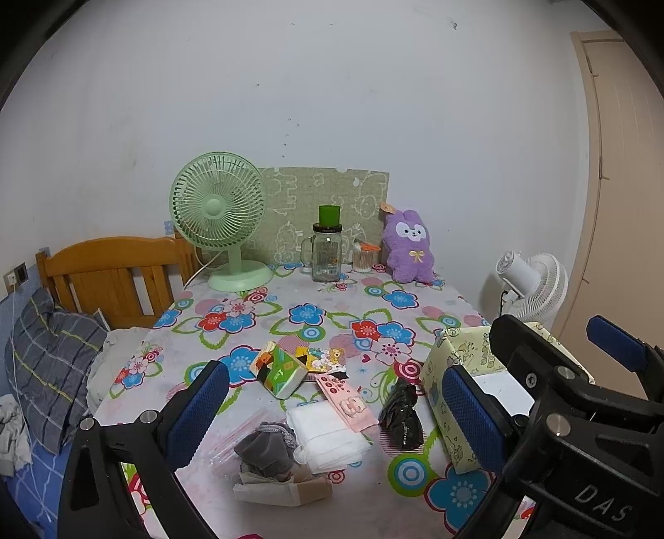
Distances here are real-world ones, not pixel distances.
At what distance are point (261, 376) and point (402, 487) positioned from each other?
222mm

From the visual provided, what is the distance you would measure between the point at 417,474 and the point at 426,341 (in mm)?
255

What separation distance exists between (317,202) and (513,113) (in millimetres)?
797

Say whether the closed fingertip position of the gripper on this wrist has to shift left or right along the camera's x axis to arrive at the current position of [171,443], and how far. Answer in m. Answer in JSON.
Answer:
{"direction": "left", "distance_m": 0.051}

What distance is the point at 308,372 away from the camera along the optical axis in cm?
33.1

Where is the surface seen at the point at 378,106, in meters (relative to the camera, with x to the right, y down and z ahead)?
(0.121, -0.514, 0.573)

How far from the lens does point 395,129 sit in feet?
1.993

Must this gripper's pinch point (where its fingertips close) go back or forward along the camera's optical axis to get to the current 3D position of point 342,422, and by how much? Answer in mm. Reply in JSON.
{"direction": "forward", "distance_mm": 126}

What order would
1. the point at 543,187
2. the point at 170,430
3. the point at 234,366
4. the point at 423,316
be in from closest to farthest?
the point at 170,430 < the point at 234,366 < the point at 423,316 < the point at 543,187

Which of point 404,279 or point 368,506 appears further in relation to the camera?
point 404,279

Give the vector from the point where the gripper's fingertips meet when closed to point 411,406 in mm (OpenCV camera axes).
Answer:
(82, 91, 116)

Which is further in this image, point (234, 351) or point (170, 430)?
point (234, 351)

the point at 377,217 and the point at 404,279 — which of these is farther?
the point at 377,217

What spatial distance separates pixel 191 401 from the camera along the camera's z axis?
2.98 inches

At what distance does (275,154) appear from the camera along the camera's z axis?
2.000ft

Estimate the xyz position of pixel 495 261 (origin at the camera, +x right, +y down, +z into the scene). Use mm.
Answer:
(607, -107, 827)

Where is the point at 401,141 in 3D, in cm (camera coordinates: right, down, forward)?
(19.1, -42.5, 62.5)

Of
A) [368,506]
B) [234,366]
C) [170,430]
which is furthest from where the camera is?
[234,366]

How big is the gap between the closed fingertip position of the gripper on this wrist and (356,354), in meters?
0.274

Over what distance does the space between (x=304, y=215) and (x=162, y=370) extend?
1.761 feet

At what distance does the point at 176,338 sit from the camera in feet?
1.294

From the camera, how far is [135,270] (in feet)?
2.195

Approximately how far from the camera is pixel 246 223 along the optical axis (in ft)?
1.600

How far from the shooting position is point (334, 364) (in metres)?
0.340

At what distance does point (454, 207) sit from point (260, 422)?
0.783 metres

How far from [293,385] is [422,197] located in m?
0.648

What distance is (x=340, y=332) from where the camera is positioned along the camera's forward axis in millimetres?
445
